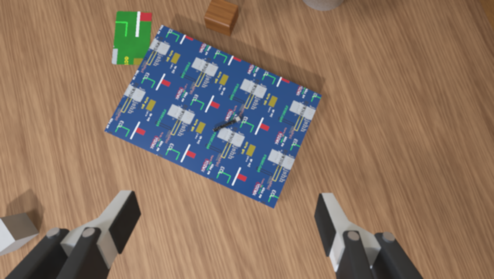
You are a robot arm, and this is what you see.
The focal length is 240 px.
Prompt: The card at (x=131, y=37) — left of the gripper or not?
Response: Yep.

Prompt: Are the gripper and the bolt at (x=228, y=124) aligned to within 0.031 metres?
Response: Nope.

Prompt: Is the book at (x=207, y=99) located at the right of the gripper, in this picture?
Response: Nope.

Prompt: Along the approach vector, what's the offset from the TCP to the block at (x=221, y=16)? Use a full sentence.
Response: The approach depth from the fingertips to the block at (x=221, y=16) is about 28.7 centimetres.

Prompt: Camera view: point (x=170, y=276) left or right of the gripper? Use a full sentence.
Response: Measured against the claw, point (x=170, y=276) lies left.

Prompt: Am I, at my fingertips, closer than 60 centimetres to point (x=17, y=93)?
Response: Yep.

